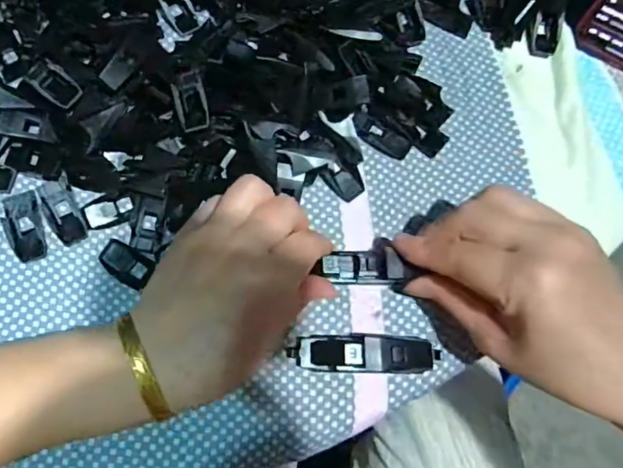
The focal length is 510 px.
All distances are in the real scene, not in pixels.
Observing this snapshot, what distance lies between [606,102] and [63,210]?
36.0 centimetres

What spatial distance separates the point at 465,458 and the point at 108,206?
15.49 inches

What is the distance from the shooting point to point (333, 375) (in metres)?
0.292

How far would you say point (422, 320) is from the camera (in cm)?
30.6

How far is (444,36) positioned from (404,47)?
0.104 feet

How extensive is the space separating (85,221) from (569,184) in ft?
0.992

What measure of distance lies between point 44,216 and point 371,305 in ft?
0.651

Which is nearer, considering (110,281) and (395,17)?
(110,281)

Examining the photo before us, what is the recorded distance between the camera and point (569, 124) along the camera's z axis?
34.6 centimetres

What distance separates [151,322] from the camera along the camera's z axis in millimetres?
232

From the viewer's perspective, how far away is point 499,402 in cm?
52.9

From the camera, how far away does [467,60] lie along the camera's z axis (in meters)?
0.349

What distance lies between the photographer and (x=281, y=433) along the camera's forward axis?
0.928 feet

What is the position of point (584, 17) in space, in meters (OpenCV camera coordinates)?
(0.187, -0.150, 0.351)

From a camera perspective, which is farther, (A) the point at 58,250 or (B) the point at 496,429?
(B) the point at 496,429

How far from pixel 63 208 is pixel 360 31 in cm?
21.4

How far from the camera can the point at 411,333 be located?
304mm

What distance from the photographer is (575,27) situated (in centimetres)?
35.4

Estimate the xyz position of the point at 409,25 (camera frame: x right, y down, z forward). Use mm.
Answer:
(67, -143, 341)

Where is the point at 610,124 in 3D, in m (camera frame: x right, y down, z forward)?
(0.199, -0.075, 0.351)

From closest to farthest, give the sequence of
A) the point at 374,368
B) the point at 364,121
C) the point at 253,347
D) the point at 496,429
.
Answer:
1. the point at 253,347
2. the point at 374,368
3. the point at 364,121
4. the point at 496,429

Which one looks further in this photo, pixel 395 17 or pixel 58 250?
pixel 395 17

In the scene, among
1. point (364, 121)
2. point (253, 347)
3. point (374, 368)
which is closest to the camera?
point (253, 347)
